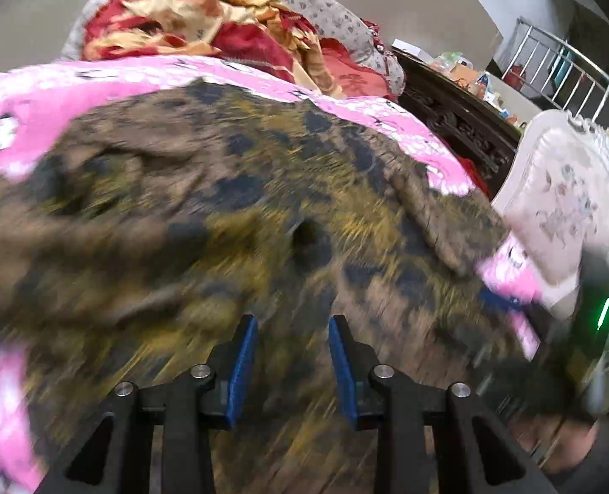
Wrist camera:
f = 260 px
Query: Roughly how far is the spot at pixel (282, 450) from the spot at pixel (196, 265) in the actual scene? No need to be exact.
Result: About 114 mm.
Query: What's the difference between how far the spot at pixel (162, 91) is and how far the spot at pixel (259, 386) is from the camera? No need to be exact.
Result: By about 63 mm.
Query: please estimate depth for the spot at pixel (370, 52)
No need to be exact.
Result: Somewhere near 840 mm.
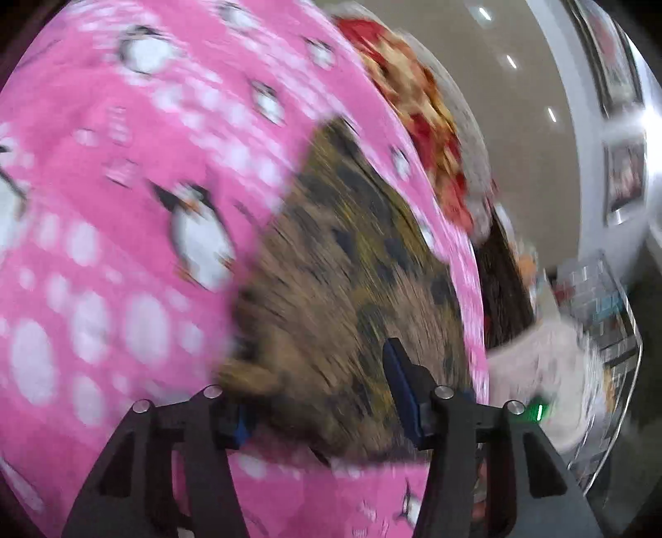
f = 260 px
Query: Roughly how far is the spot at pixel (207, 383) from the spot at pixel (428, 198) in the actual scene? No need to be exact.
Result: About 386 mm.
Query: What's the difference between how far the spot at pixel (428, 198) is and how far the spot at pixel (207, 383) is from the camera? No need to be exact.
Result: By about 291 mm.
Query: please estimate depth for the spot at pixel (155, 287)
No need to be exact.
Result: Somewhere near 70 mm.
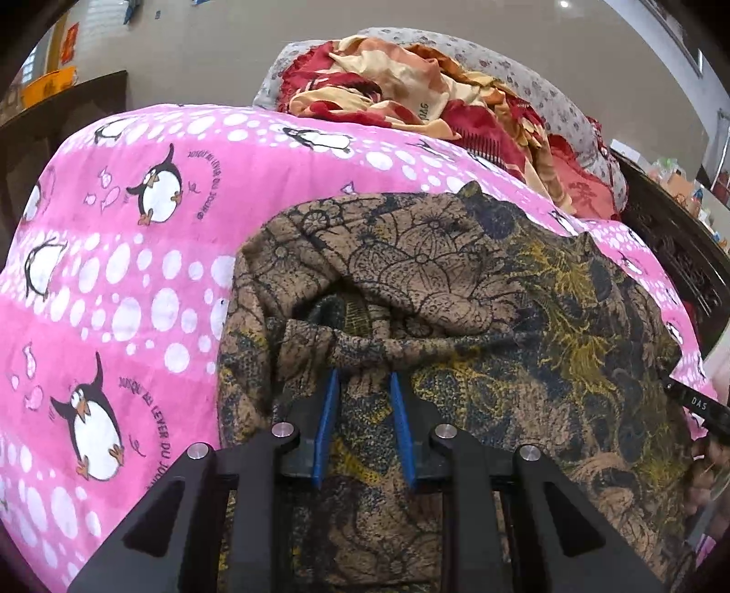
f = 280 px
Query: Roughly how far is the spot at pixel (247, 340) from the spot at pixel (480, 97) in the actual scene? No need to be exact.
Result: About 718 mm.
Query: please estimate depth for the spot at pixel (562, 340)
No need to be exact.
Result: Somewhere near 133 mm.
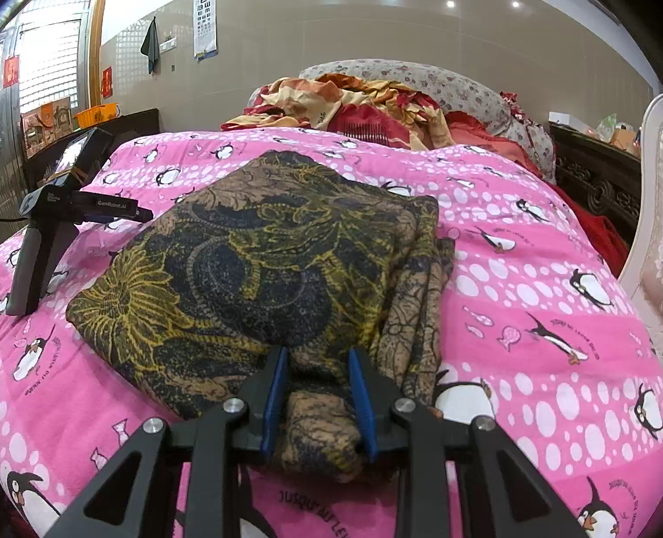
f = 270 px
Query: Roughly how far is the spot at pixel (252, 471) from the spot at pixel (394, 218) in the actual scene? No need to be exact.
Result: About 177 mm.
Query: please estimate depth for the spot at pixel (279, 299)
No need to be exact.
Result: Somewhere near 121 mm.
